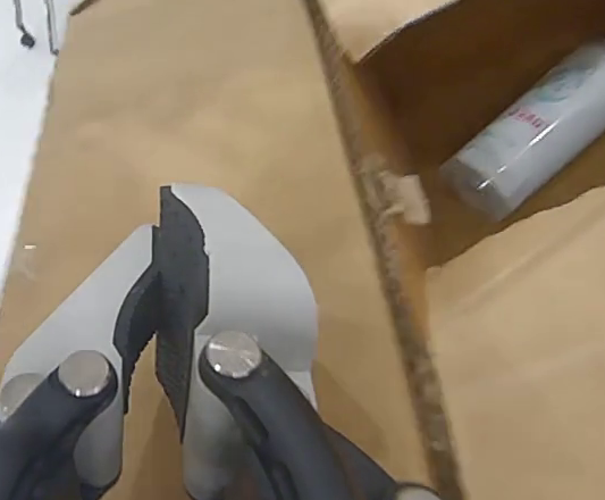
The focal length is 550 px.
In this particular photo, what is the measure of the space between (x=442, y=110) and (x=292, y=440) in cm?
23.6

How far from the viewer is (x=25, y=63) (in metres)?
2.074

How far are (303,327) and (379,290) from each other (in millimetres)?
45

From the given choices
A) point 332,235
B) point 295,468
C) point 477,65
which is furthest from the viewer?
point 477,65

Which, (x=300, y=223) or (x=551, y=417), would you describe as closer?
(x=551, y=417)

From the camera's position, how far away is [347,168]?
15.8 cm

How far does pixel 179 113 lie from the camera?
0.191 meters

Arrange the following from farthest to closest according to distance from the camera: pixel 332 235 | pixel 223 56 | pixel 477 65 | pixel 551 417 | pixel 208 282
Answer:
pixel 477 65, pixel 223 56, pixel 332 235, pixel 551 417, pixel 208 282

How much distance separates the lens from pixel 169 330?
0.109m

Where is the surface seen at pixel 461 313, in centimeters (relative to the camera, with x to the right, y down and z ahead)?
(3.7, 1.5, 14.2)

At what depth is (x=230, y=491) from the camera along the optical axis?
89 millimetres

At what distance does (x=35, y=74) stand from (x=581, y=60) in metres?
2.176

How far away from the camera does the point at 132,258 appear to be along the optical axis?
11.1cm

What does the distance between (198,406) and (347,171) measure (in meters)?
0.091

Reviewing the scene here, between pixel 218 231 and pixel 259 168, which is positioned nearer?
pixel 218 231

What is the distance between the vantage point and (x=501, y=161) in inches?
10.99

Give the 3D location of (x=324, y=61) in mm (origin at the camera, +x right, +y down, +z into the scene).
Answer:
(6, -61, 182)

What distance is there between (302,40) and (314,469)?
0.501 ft

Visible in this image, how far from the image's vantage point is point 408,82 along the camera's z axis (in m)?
0.264

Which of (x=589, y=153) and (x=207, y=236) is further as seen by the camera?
(x=589, y=153)

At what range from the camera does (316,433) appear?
0.255 ft

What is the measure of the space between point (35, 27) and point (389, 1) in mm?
2455

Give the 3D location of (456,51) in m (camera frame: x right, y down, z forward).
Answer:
(0.067, -0.088, 0.259)
